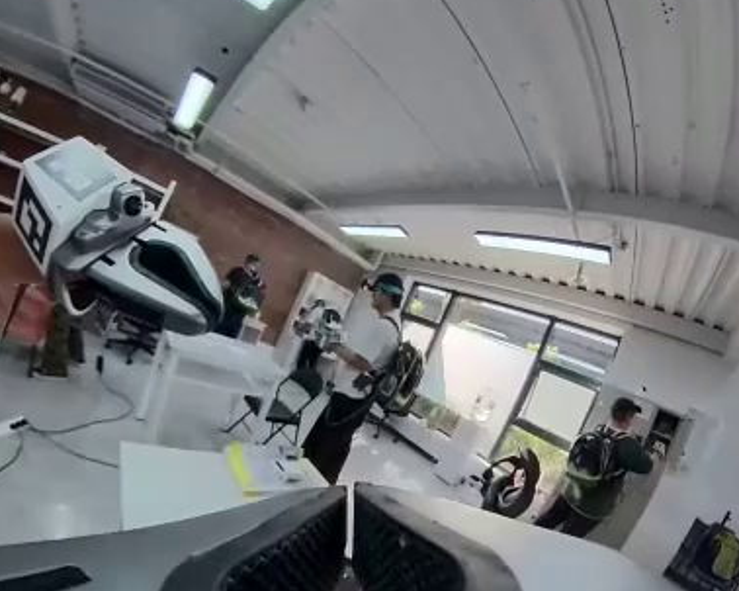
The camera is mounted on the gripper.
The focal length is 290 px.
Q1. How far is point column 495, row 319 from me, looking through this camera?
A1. The camera is 169.8 in from point column 495, row 319.

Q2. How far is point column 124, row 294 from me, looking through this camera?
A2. The camera is 7.0 in from point column 124, row 294.

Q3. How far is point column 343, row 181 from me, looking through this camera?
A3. The camera is 146.0 in from point column 343, row 181.

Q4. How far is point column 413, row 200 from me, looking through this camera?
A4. The camera is 122.9 in from point column 413, row 200.

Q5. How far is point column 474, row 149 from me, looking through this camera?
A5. The camera is 88.7 in from point column 474, row 149.

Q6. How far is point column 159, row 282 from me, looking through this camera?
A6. The camera is 7.7 in from point column 159, row 282.

